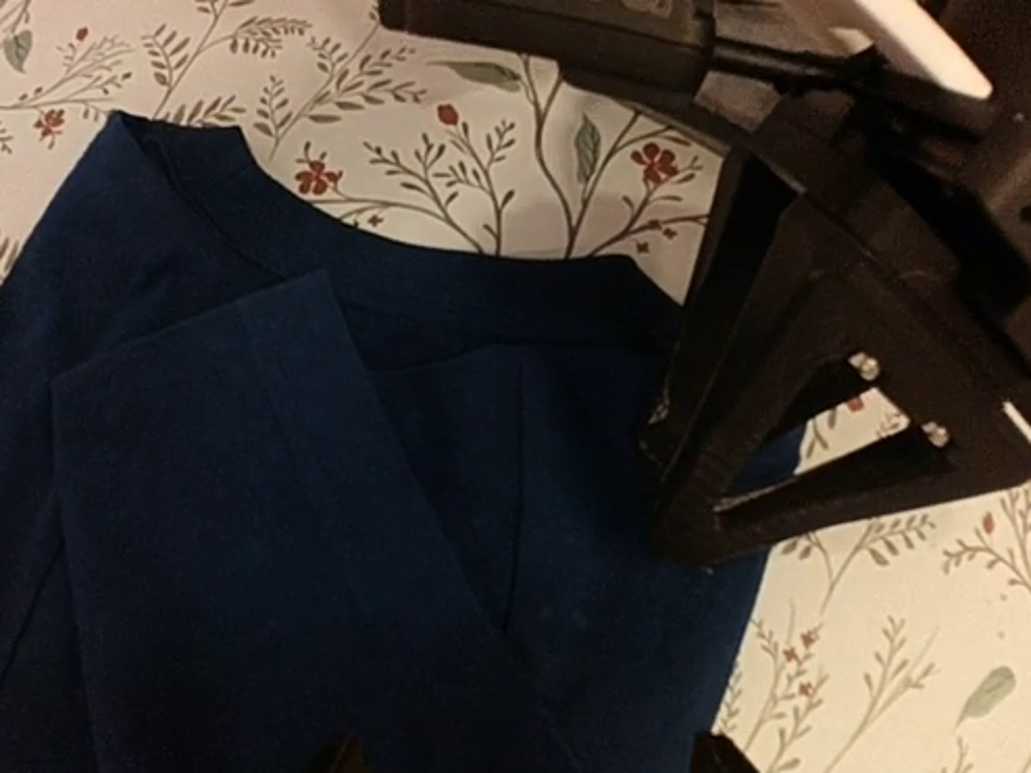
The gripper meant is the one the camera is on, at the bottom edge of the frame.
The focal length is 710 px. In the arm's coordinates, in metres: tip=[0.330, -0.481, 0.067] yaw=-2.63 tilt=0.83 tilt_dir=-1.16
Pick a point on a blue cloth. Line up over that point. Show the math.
Blue cloth: at (263, 480)
Going straight down, the gripper lands at: (506, 739)
Offset right in the picture ~ -0.056 m
Offset up in the picture ~ 0.055 m
Picture right, in the arm's axes = (cos(yaw), sin(yaw)) = (cos(-2.63), sin(-2.63)) = (-0.872, -0.490)
Picture up, in the arm's axes = (-sin(yaw), cos(yaw)) = (0.490, -0.872)
Move = offset right * picture right + offset up * picture up = -0.056 * (-0.872, -0.490) + 0.055 * (0.490, -0.872) = (0.076, -0.021) m
Target = tip + move = (0.330, -0.481) + (0.076, -0.021) = (0.406, -0.502) m
Distance to move = sqrt(0.076**2 + (-0.021)**2) = 0.079 m
Lined up before the move (within 0.02 m)? 0.079 >= 0.02, so no
